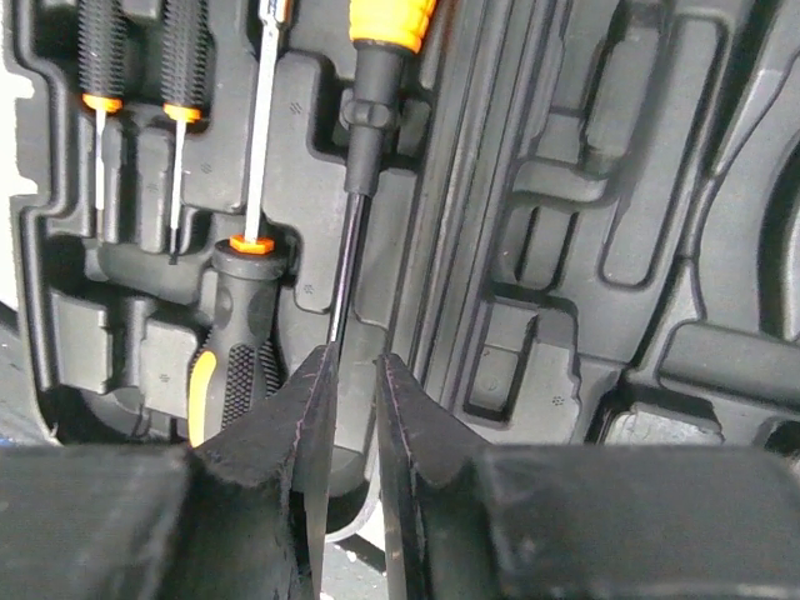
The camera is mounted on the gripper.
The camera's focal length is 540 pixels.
If the photo were rotated a quarter turn clockwise, would the smaller screwdriver at (188, 36) end up nearer the top or bottom? Answer: top
If paper is unrolled rightward across the image from beyond both, which of the smaller screwdriver at (188, 36) or the tool kit at (618, 228) vanishes under it second? Answer: the tool kit
Sweeping a ruler's edge bottom-to-top across the picture, which object does it meet first, the tool kit at (618, 228) or the smaller screwdriver at (188, 36)? Answer: the tool kit
Coming at the tool kit at (618, 228) from the side opposite the gripper: is that from the left or right in the image? Answer: right
